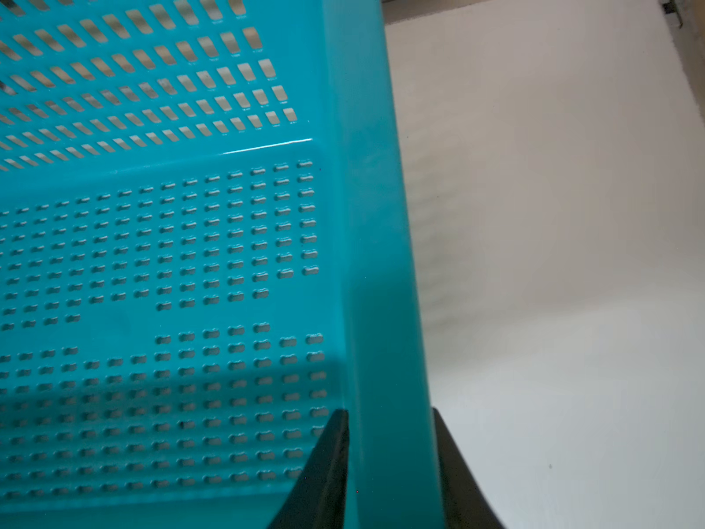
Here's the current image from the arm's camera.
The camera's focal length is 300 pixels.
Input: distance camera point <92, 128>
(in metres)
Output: 0.184 metres
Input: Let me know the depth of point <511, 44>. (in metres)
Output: 0.176 metres
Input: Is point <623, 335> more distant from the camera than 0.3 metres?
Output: no
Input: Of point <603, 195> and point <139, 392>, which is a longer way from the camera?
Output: point <139, 392>
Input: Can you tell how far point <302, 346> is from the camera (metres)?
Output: 0.172 metres
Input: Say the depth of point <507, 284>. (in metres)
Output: 0.156 metres
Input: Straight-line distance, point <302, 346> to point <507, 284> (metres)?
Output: 0.118 metres
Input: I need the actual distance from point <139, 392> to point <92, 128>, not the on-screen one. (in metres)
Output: 0.145 metres
